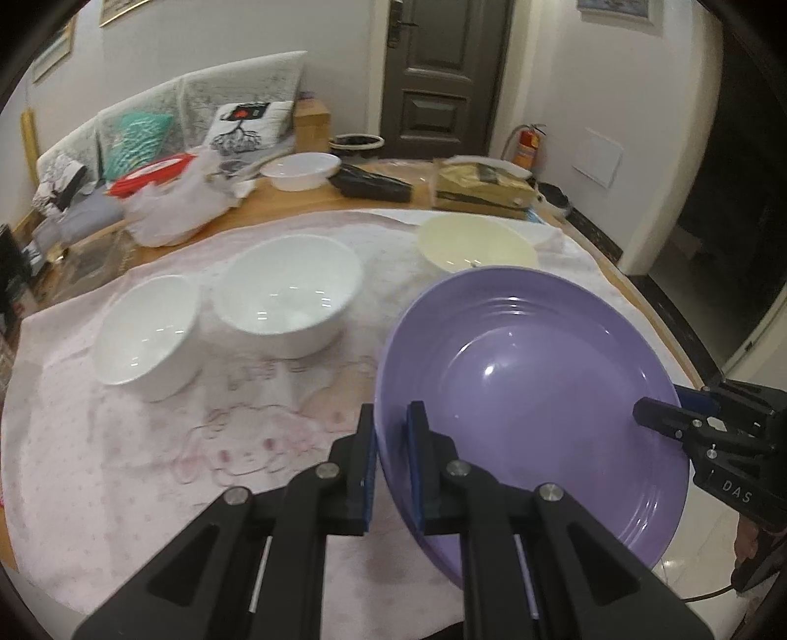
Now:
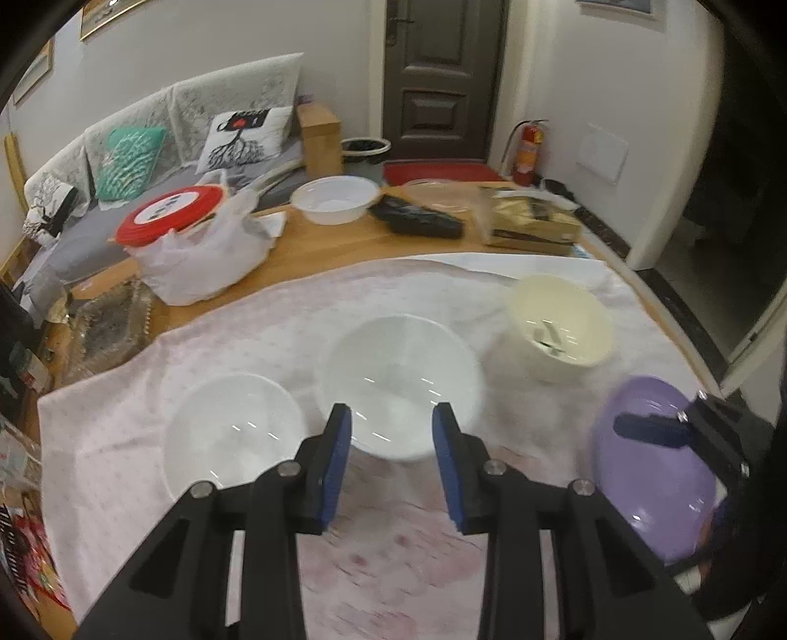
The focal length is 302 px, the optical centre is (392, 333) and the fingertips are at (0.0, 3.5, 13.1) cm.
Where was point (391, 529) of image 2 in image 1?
[262, 432]
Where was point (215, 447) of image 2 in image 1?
[141, 346]
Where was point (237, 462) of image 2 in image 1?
[153, 356]
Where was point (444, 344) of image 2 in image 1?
[338, 259]
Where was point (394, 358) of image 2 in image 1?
[296, 275]
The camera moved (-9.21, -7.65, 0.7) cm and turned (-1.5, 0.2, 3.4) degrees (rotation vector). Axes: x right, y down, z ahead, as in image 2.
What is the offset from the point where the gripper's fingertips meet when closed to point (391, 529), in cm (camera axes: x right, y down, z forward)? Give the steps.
In image 1: (262, 432)
Lens distortion: too large to triangulate
Depth by eye ≈ 19.3 cm
Right of the camera ≈ 0.0 cm
Down from the camera ≈ 14.9 cm
From the fingertips = (right, down, depth) - fingertips = (0.0, 14.9, 19.3) - (0.0, 3.5, 13.1) = (0.0, 11.4, 6.2) cm
Between the fingers? no
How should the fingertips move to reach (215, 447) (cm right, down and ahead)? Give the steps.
In image 1: (141, 346)
Lens distortion: too large to triangulate
Depth by eye ≈ 20.8 cm
Right of the camera ≈ -14.8 cm
Down from the camera ≈ 9.5 cm
From the fingertips = (right, down, depth) - fingertips = (-14.8, 9.5, 20.8) - (0.0, 3.5, 13.1) = (-14.8, 6.0, 7.7) cm
Between the fingers? no
